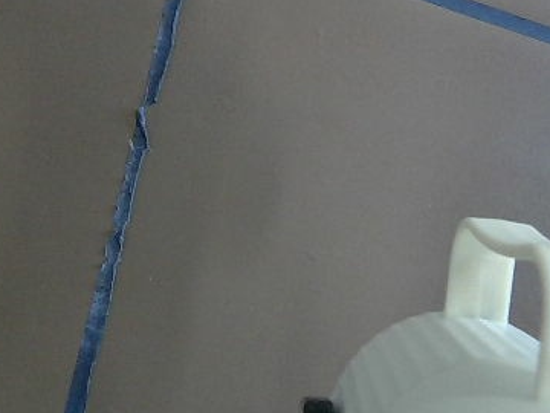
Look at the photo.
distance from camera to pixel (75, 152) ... 0.367 meters
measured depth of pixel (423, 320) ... 0.241 meters
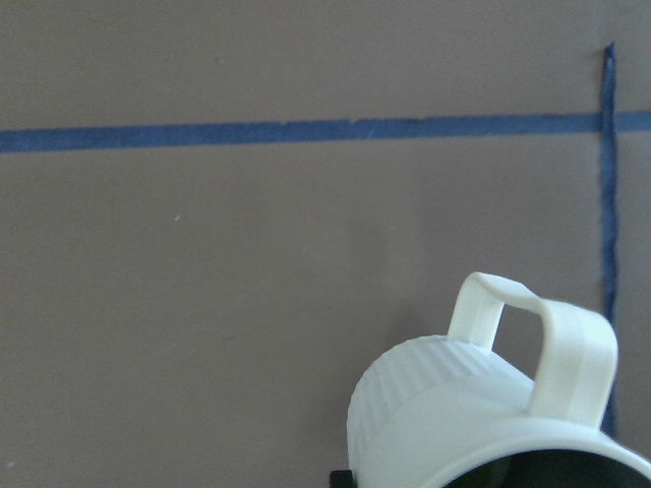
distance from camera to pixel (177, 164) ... 0.217 meters
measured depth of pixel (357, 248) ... 0.228 meters
